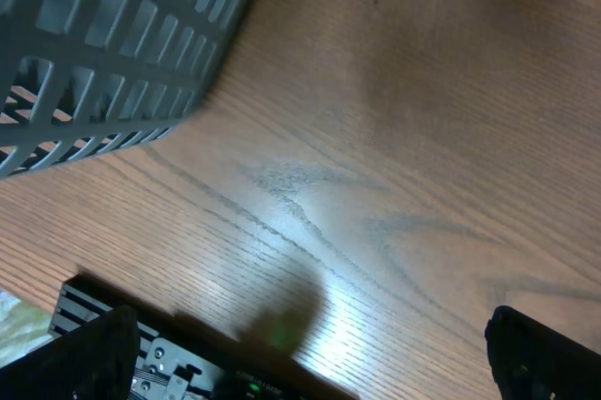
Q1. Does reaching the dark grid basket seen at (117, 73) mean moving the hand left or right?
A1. Left

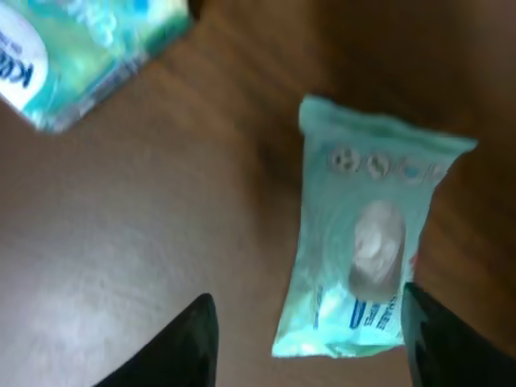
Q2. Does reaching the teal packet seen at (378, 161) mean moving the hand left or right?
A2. Right

